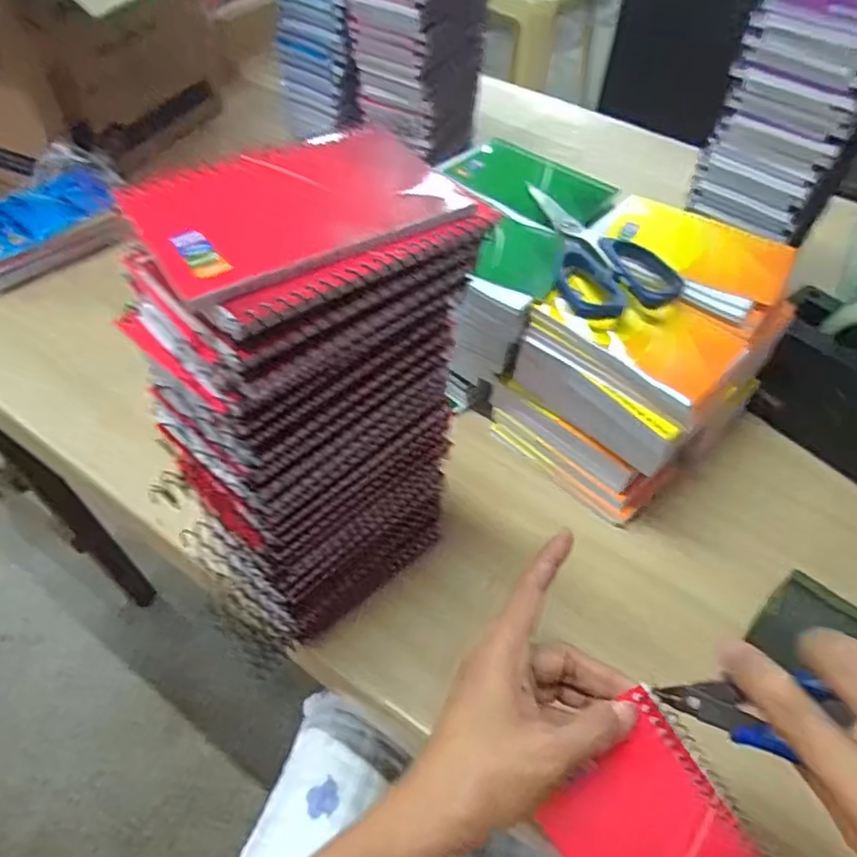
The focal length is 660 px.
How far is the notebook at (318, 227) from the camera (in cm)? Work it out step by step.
Opposite edges: (118, 200), (496, 217)
Real span across the view ≈ 16.3 cm
Apparent span = sqrt((496 - 118)^2 + (217 - 200)^2) = 378 px
Distance from the camera = focal length * real span / apparent span = 660 * 16.3 / 378 = 28.5 cm
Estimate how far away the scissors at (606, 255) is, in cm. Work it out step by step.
Opposite edges: (529, 194), (683, 280)
Real span across the view ≈ 13.2 cm
Apparent span = sqrt((683 - 529)^2 + (280 - 194)^2) = 176 px
Distance from the camera = focal length * real span / apparent span = 660 * 13.2 / 176 = 49.5 cm
